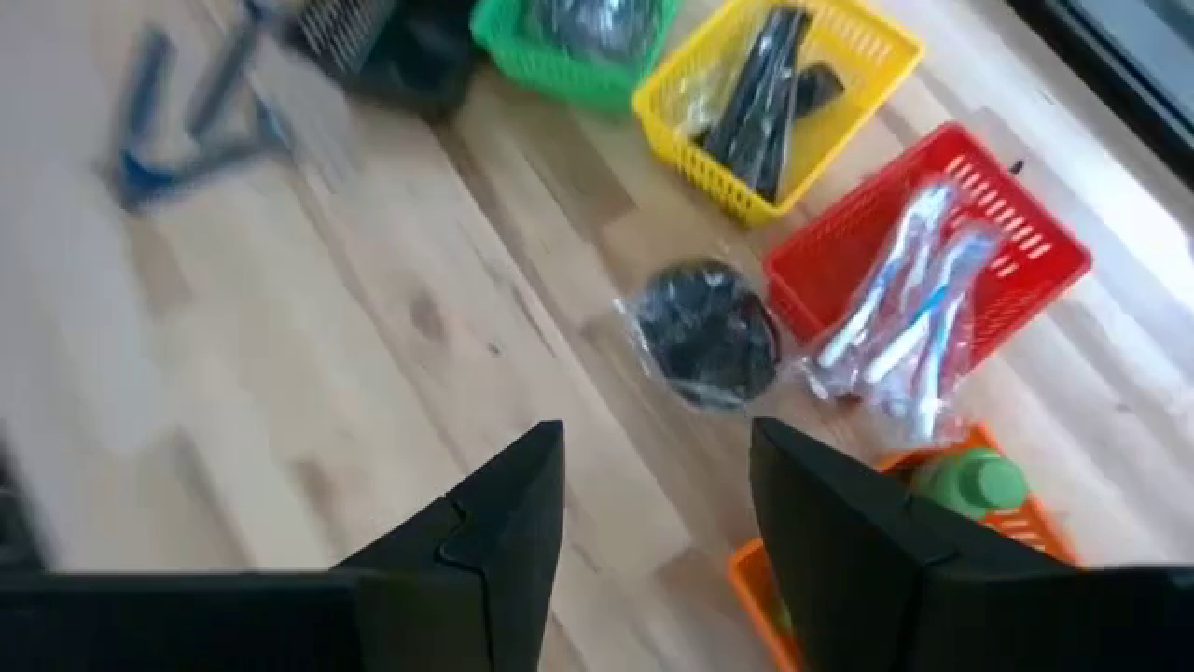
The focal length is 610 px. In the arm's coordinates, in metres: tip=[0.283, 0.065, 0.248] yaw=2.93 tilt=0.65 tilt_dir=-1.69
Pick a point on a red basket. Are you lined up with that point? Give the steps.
Red basket: pixel (818, 264)
Going straight down, the gripper lands at: (657, 494)
Offset right in the picture ≈ 0.105 m
Offset up in the picture ≈ 0.141 m
Picture right, in the arm's axes = (cos(yaw), sin(yaw)) = (cos(2.93), sin(2.93)) = (-0.978, 0.210)
Picture up, in the arm's axes = (-sin(yaw), cos(yaw)) = (-0.210, -0.978)
Move = offset right × picture right + offset up × picture up = 0.105 × (-0.978, 0.210) + 0.141 × (-0.210, -0.978) = (-0.132, -0.116) m
New position = tip + move = (0.283, 0.065) + (-0.132, -0.116) = (0.151, -0.051) m
Distance to move = √((-0.132)² + (-0.116)²) = 0.176 m
Lined up (within 0.02 m)? 0.176 ≥ 0.02, so no
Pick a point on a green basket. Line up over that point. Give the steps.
Green basket: pixel (594, 84)
Going straight down, the gripper lands at: (657, 494)
Offset right in the picture ≈ -0.034 m
Offset up in the picture ≈ 0.243 m
Picture right, in the arm's axes = (cos(yaw), sin(yaw)) = (cos(2.93), sin(2.93)) = (-0.978, 0.210)
Picture up, in the arm's axes = (-sin(yaw), cos(yaw)) = (-0.210, -0.978)
Move = offset right × picture right + offset up × picture up = -0.034 × (-0.978, 0.210) + 0.243 × (-0.210, -0.978) = (-0.018, -0.245) m
New position = tip + move = (0.283, 0.065) + (-0.018, -0.245) = (0.265, -0.180) m
Distance to move = √((-0.018)² + (-0.245)²) = 0.246 m
Already lined up (within 0.02 m)? 0.246 ≥ 0.02, so no
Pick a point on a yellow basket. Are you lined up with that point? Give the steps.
Yellow basket: pixel (855, 40)
Going straight down, the gripper lands at: (657, 494)
Offset right in the picture ≈ 0.133 m
Offset up in the picture ≈ 0.280 m
Picture right, in the arm's axes = (cos(yaw), sin(yaw)) = (cos(2.93), sin(2.93)) = (-0.978, 0.210)
Picture up, in the arm's axes = (-sin(yaw), cos(yaw)) = (-0.210, -0.978)
Move = offset right × picture right + offset up × picture up = 0.133 × (-0.978, 0.210) + 0.280 × (-0.210, -0.978) = (-0.189, -0.246) m
New position = tip + move = (0.283, 0.065) + (-0.189, -0.246) = (0.094, -0.181) m
Distance to move = √((-0.189)² + (-0.246)²) = 0.310 m
Lined up (within 0.02 m)? 0.310 ≥ 0.02, so no
